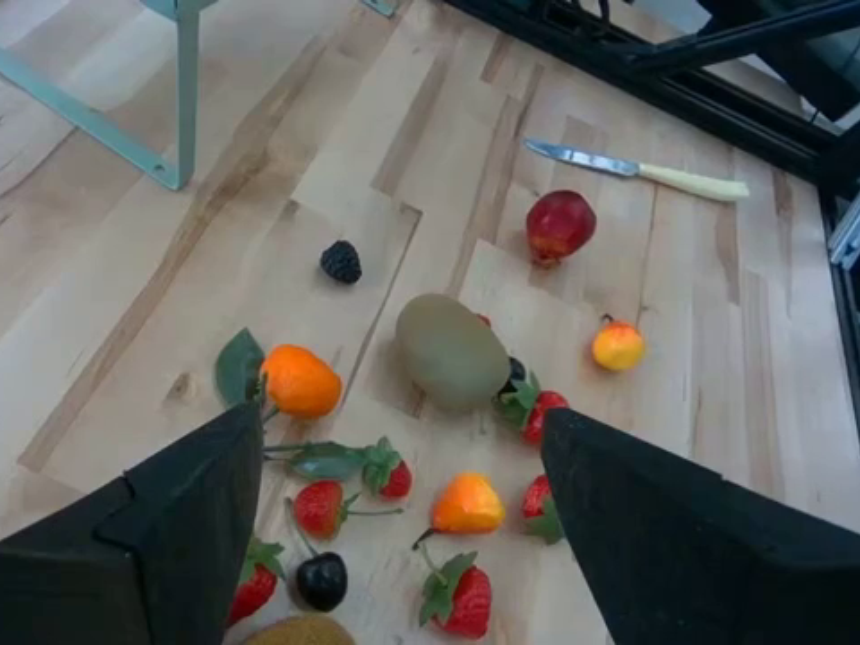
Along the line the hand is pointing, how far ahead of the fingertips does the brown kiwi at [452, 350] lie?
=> roughly 195 millimetres
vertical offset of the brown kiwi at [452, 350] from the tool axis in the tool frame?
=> down: 63 millimetres
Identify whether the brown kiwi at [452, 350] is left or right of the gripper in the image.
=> right
